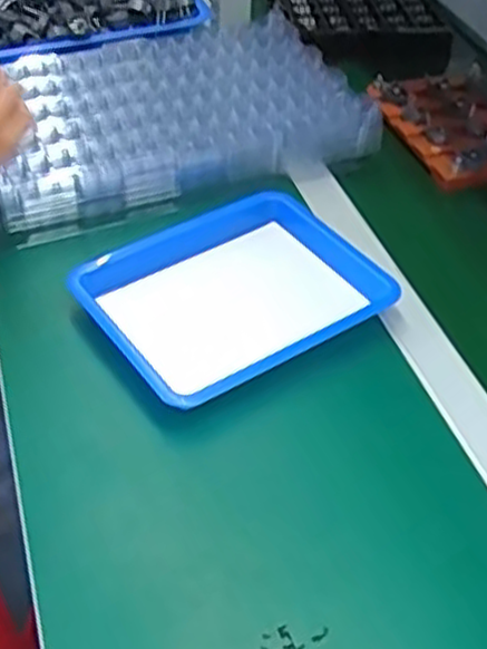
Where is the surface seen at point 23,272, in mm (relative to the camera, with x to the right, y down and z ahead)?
(-187, -44, 701)

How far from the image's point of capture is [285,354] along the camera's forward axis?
613mm

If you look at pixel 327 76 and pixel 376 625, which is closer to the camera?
pixel 376 625

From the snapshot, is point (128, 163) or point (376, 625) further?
point (128, 163)

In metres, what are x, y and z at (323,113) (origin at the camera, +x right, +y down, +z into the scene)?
(0.076, -0.200, 0.787)

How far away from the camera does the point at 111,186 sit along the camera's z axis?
716mm

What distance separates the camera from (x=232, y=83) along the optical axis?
2.684 ft

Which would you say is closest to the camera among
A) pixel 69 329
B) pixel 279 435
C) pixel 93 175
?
pixel 279 435

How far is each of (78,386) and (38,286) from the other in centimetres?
12.2

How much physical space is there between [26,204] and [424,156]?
1.298ft

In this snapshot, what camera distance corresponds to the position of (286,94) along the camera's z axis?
0.807 metres

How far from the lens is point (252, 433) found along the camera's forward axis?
1.881ft

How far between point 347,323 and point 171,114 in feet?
0.923

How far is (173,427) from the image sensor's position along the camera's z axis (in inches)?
22.42

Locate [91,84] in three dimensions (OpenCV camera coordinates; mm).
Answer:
(-148, -235, 806)

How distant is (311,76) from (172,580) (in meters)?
0.539

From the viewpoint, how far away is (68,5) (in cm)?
90.2

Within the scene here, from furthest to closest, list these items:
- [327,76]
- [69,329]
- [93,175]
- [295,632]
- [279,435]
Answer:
[327,76], [93,175], [69,329], [279,435], [295,632]

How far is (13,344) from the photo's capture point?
64.3cm

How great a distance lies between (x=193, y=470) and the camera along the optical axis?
547mm

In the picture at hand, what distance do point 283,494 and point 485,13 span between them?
4.967 feet

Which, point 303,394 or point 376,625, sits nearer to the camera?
point 376,625

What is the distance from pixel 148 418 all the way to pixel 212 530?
0.098 m
